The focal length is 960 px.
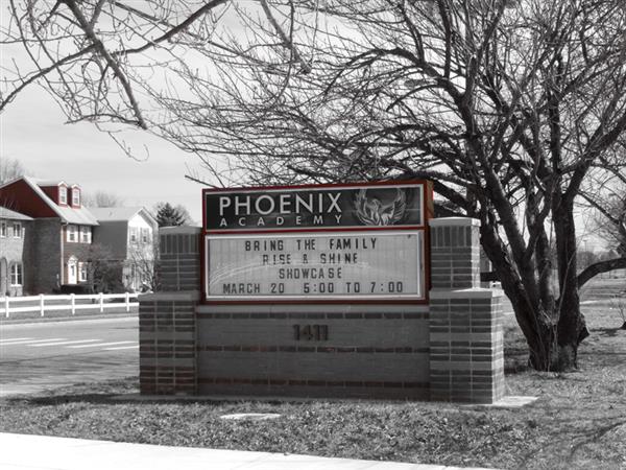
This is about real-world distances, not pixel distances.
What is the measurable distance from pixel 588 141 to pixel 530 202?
163cm

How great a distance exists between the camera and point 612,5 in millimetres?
12055

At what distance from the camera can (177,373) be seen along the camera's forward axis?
12336mm

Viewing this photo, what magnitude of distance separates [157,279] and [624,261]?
115 feet

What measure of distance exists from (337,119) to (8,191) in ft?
188

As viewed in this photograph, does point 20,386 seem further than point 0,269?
No

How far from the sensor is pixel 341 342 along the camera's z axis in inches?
464

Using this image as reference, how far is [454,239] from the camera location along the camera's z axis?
11258 millimetres

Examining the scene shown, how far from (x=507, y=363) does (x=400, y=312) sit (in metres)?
5.31

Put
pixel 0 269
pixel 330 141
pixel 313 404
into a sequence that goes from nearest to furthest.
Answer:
pixel 313 404 < pixel 330 141 < pixel 0 269

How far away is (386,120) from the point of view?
14.4m

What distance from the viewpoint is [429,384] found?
11.4 metres

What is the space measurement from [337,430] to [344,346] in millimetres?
2618

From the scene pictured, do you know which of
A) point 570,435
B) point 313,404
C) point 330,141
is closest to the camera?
point 570,435

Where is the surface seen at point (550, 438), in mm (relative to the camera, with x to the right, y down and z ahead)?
(2123, 1815, 8586)

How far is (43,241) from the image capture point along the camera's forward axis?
65438 millimetres

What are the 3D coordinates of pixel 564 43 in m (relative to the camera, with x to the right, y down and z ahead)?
(3.33, -2.53, 12.67)

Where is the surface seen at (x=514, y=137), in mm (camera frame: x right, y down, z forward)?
(2762, -1335, 13133)

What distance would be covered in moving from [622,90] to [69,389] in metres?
8.96

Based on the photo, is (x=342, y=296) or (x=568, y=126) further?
(x=568, y=126)

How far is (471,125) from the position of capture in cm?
1310

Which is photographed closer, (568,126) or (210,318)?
(210,318)

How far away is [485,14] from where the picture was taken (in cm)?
1207
